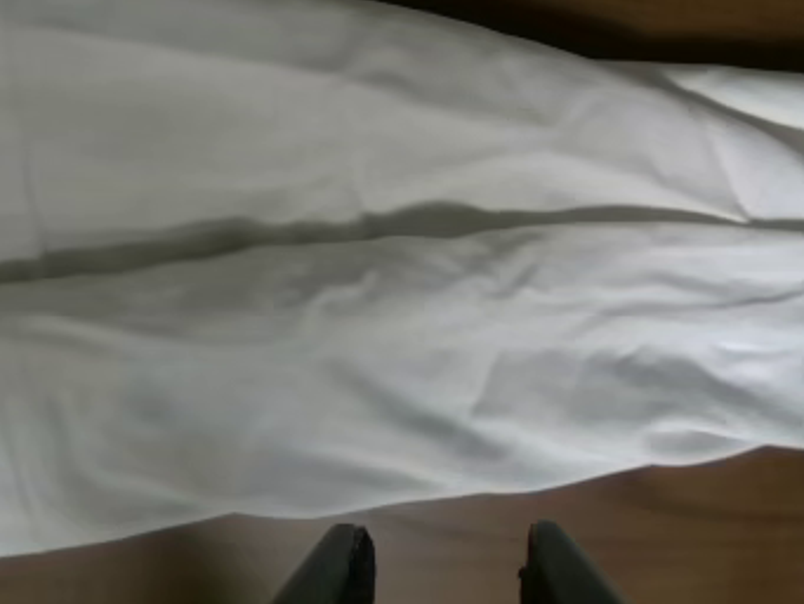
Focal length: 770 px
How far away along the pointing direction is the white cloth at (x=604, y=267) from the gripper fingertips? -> 121 mm
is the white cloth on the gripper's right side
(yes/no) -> yes
